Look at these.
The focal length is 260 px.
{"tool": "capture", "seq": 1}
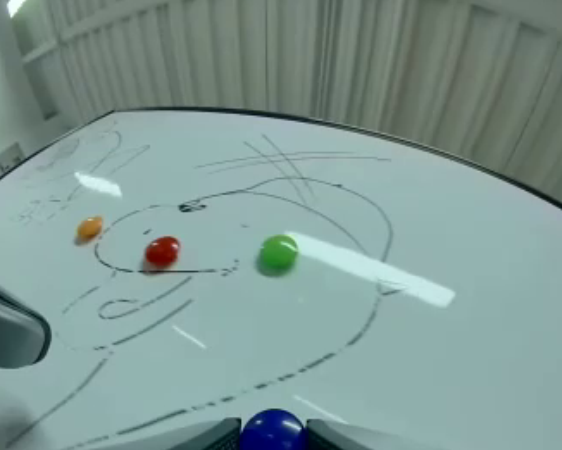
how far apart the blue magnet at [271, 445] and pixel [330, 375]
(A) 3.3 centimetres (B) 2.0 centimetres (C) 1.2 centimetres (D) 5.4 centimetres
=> (D)
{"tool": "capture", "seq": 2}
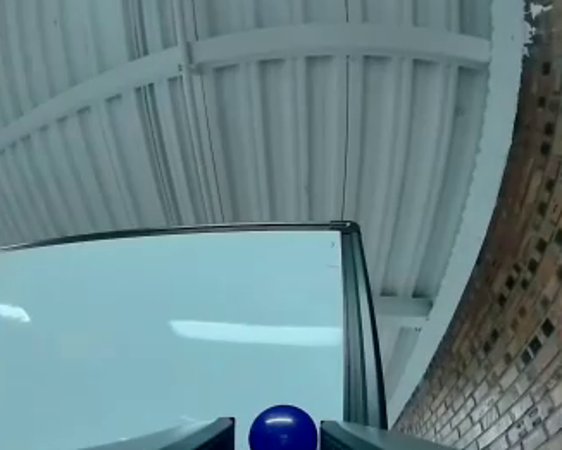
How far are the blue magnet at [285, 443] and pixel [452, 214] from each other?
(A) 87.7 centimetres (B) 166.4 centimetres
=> (B)
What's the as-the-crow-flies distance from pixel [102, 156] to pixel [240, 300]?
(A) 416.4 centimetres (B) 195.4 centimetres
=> (B)
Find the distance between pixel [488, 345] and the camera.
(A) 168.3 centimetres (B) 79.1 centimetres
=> (B)
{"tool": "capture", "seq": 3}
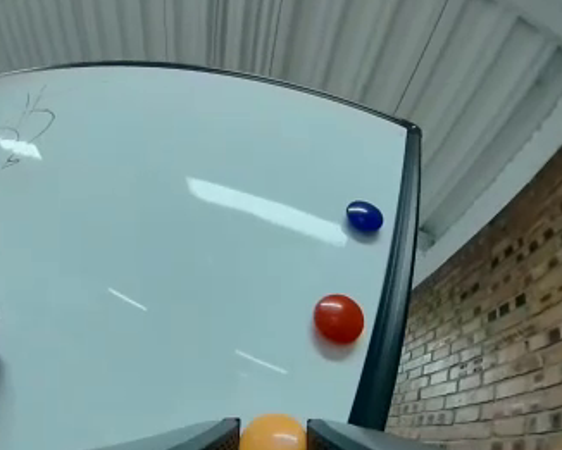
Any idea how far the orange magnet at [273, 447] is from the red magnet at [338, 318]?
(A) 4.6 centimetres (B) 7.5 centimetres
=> (B)
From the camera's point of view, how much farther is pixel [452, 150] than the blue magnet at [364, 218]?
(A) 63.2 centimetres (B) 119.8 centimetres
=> (B)
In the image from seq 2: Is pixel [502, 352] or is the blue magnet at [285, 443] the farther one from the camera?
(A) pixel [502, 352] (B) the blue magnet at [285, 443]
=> (A)
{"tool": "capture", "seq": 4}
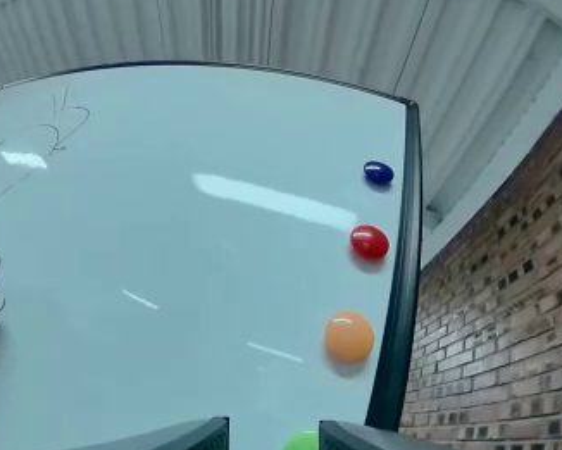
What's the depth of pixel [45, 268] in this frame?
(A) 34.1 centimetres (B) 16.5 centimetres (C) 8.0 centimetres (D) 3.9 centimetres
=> (B)
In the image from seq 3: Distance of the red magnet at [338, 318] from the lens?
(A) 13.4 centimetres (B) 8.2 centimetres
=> (A)
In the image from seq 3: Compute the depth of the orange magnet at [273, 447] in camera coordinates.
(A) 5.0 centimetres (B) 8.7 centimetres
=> (B)
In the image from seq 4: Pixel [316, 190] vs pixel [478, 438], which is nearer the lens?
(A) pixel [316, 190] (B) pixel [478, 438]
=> (A)
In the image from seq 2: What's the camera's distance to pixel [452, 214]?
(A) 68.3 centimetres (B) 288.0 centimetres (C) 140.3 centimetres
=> (C)
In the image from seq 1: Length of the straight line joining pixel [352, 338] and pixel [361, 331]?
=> 0.8 centimetres
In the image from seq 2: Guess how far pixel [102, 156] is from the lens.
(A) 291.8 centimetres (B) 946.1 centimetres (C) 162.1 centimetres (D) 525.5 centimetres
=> (C)
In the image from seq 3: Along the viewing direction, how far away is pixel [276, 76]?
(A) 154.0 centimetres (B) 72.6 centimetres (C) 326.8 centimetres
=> (A)
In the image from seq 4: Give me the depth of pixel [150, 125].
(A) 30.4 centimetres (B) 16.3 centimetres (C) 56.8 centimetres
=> (A)
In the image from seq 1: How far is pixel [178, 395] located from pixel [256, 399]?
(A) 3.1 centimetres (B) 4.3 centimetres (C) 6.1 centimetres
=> (B)
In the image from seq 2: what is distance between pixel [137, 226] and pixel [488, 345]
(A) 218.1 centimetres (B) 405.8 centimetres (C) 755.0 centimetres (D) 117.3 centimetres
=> (A)
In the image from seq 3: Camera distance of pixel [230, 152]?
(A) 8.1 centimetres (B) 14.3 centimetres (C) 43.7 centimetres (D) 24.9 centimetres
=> (D)
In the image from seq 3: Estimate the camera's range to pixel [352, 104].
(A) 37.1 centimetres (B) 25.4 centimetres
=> (A)
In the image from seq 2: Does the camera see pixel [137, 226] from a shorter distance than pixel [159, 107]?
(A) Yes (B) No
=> (B)
